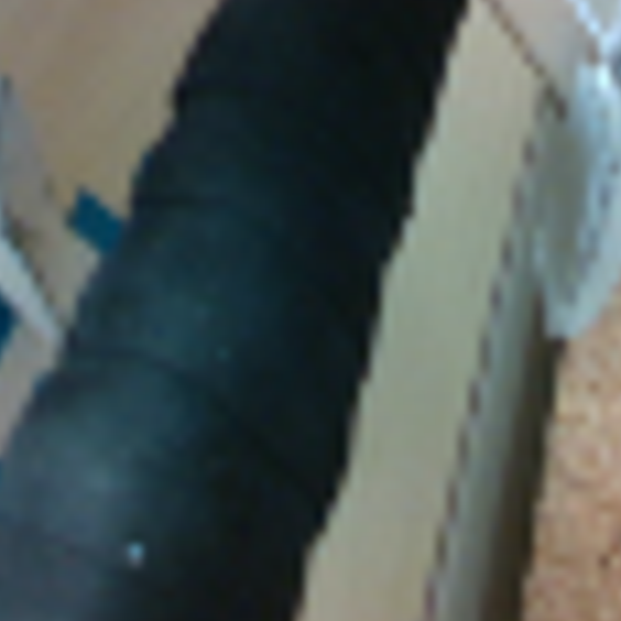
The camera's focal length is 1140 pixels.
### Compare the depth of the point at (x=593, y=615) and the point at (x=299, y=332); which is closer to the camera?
the point at (x=299, y=332)

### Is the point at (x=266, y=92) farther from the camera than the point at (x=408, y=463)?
no

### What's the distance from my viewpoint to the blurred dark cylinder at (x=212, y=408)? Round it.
11 centimeters

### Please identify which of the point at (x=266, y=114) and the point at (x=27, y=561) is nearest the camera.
the point at (x=27, y=561)

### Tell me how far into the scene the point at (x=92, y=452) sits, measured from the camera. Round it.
11 centimeters

